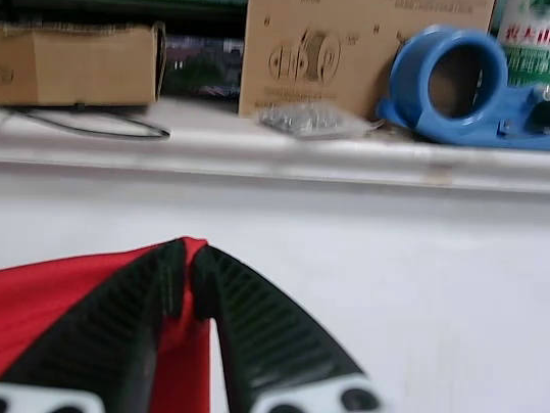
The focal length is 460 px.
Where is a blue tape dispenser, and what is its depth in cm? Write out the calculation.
Position in the image: (499, 121)
Opposite edges: (469, 145), (484, 32)
Apparent size = sqrt((484 - 469)**2 + (145 - 32)**2) = 114 px
Real size ~ 8.2 cm
Depth = focal length * real size / apparent size = 460 * 8.2 / 114 = 33.1 cm
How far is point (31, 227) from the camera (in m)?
0.338
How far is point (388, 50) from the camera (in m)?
0.383
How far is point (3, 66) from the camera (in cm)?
30.7
